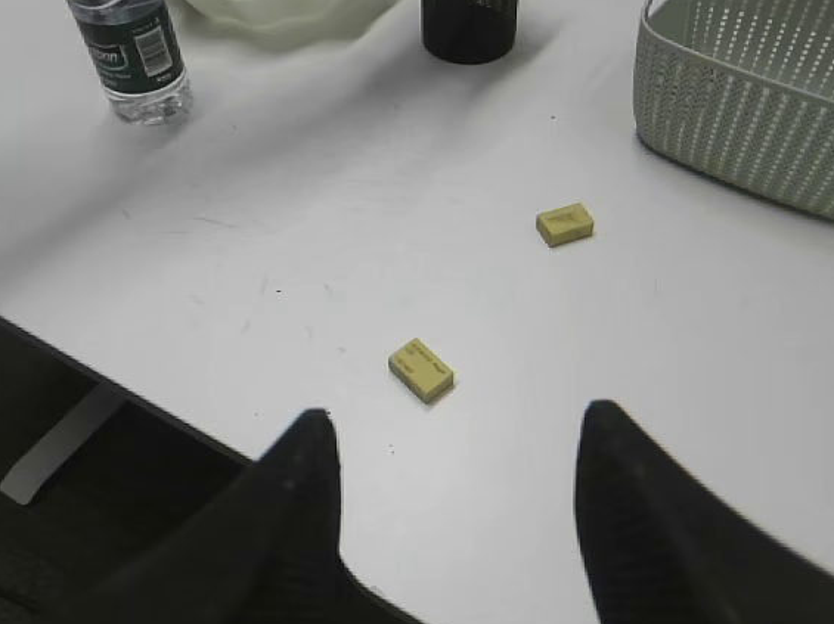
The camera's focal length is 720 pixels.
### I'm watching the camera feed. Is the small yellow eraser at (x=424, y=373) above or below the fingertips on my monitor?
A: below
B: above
B: above

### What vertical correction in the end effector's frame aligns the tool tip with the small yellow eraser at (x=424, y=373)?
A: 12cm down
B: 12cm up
A: 12cm down

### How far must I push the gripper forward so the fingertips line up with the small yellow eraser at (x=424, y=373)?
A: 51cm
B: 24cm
B: 24cm

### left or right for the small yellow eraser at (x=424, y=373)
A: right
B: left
B: left

